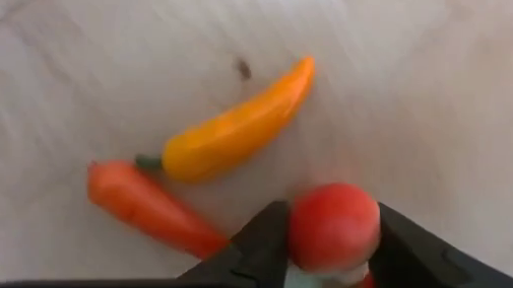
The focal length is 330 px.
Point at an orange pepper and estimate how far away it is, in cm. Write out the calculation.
Position in the image: (207, 150)
Edges: (166, 173), (308, 89)
Size in the image = √((308 - 166)² + (173 - 89)²) = 165 px
True size ≈ 4.5 cm
Distance from the camera = focal length × true size / size in the image = 330 × 4.5 / 165 = 9.0 cm
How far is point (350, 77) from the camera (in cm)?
9.3
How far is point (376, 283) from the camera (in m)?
0.09
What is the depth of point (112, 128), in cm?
9.5
